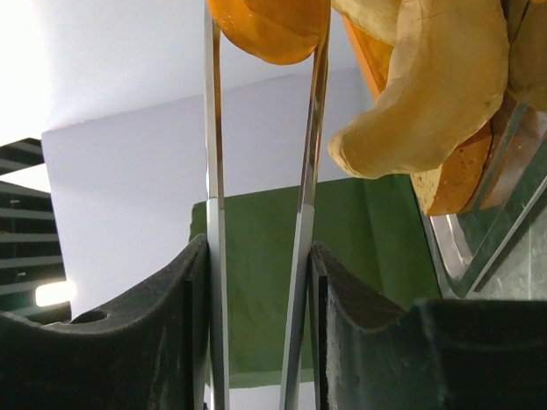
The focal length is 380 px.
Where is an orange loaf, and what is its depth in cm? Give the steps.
Pixel: (272, 18)
Opposite edges: (219, 27), (322, 27)
Size in the image = 322 - 219 = 103 px
Actual size: about 3.6 cm
Distance from the camera = focal length * actual size / size in the image = 380 * 3.6 / 103 = 13.3 cm
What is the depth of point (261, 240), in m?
0.404
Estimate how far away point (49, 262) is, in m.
2.291
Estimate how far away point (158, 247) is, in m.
1.017
